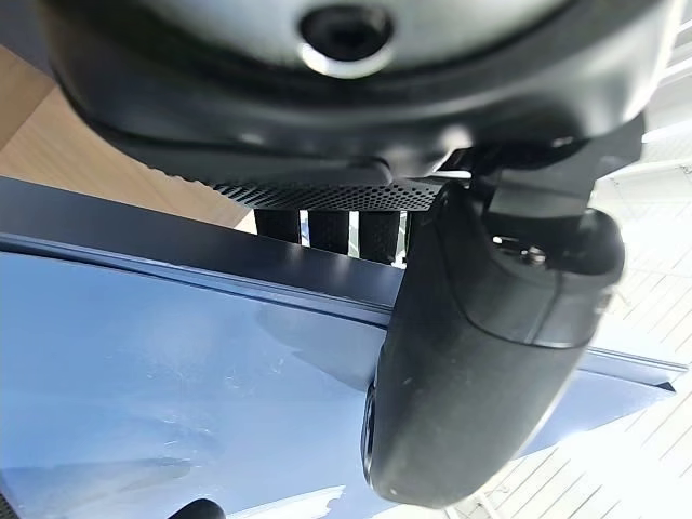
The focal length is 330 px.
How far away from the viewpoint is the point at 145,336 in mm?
109

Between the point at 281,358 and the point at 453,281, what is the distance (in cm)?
7.7

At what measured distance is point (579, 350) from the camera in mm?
62

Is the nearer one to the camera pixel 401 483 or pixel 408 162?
pixel 408 162

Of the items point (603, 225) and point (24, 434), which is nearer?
point (603, 225)

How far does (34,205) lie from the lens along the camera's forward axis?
9.2 centimetres

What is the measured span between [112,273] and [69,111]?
2.099 feet

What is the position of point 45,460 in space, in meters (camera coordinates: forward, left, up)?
(0.136, 0.132, -0.079)

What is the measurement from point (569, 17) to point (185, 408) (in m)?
0.160

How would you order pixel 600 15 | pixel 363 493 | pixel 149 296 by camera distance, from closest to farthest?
pixel 600 15
pixel 149 296
pixel 363 493

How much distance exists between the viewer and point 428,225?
0.238 feet

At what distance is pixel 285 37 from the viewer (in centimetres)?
4.3

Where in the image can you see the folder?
[163,389]

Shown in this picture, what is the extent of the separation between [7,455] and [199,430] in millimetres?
75

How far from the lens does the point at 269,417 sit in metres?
0.146

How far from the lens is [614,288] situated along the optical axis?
0.059m

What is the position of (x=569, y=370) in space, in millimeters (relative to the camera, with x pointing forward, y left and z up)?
(65, -41, -19)

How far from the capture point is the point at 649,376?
0.485 feet
